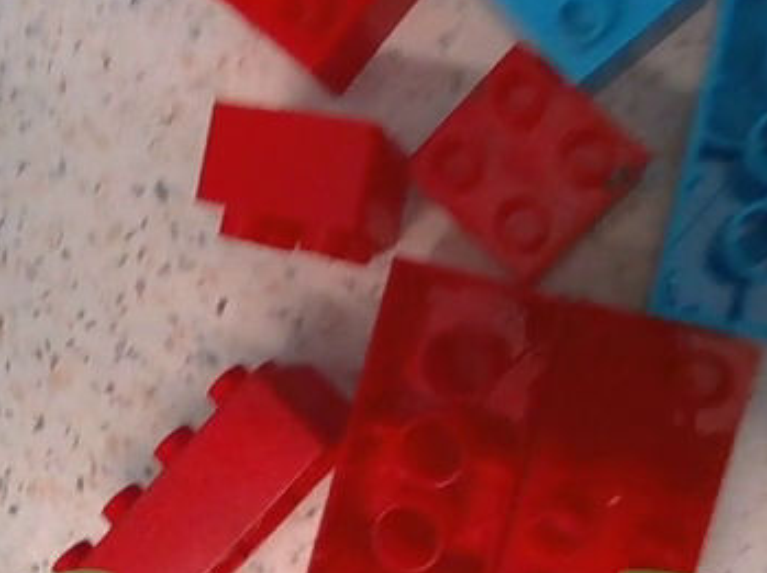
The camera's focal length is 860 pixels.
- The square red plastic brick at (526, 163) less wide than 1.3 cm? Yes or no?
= no
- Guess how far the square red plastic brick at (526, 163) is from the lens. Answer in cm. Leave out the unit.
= 15.2
